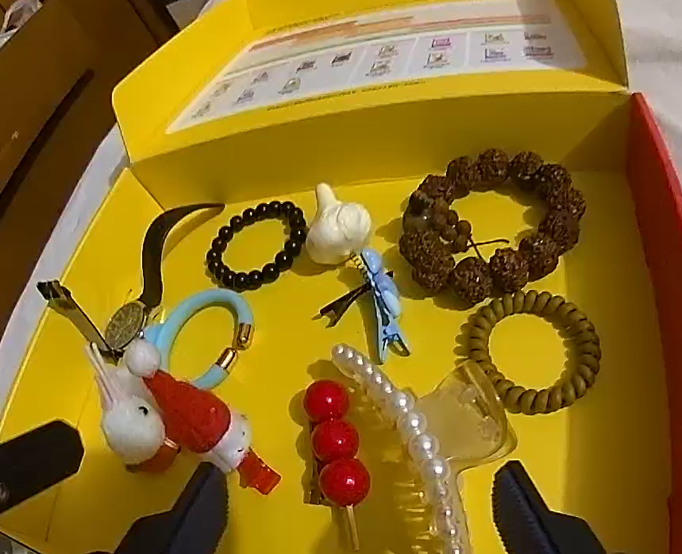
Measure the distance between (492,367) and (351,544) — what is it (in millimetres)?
90

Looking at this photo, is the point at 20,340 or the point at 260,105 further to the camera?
the point at 20,340

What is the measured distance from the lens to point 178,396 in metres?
0.187

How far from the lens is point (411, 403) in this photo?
0.545 ft

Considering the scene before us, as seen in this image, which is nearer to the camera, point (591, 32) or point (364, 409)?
point (364, 409)

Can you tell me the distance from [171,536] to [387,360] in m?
0.151

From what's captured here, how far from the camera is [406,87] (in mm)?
264

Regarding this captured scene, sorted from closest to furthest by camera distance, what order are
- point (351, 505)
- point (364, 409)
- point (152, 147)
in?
point (351, 505) → point (364, 409) → point (152, 147)

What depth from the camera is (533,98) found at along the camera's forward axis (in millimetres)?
230

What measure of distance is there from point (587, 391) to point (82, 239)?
0.302 metres

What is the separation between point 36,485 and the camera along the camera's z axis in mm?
116

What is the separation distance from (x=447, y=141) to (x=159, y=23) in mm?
1597

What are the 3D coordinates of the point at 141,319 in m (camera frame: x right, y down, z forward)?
(-0.124, 0.024, 0.288)

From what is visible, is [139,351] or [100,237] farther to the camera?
[100,237]

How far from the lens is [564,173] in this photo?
229mm

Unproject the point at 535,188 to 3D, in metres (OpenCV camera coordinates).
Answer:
(0.100, -0.048, 0.240)

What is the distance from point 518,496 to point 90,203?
0.444 metres

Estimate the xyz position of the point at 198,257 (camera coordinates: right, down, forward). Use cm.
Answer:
(-9.4, -1.4, 31.6)

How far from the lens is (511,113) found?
0.240 m

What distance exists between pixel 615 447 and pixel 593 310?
63 millimetres

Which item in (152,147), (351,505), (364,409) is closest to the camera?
(351,505)

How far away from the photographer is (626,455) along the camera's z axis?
155 mm

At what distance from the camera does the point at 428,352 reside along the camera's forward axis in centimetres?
21.2
